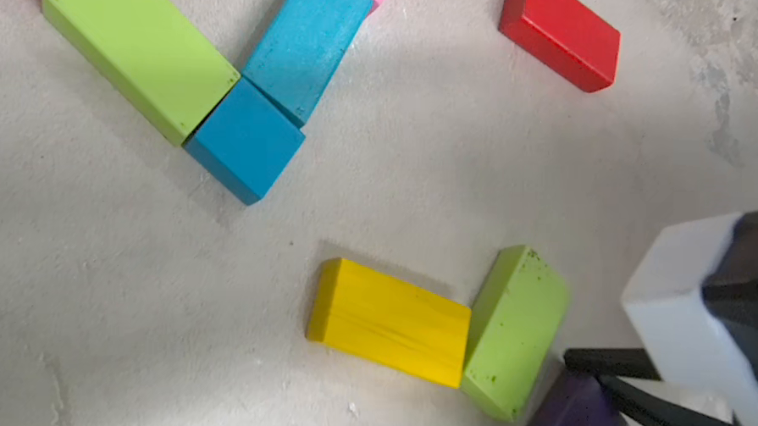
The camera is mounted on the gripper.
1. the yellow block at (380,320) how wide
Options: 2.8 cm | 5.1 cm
2.8 cm
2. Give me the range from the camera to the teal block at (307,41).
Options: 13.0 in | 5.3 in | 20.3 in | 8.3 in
8.3 in
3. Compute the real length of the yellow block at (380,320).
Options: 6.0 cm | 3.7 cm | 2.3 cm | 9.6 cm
6.0 cm
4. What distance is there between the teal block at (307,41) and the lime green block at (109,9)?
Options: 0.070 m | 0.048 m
0.070 m
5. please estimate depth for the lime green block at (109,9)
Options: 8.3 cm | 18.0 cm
18.0 cm
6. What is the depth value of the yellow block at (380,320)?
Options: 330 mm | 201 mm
201 mm
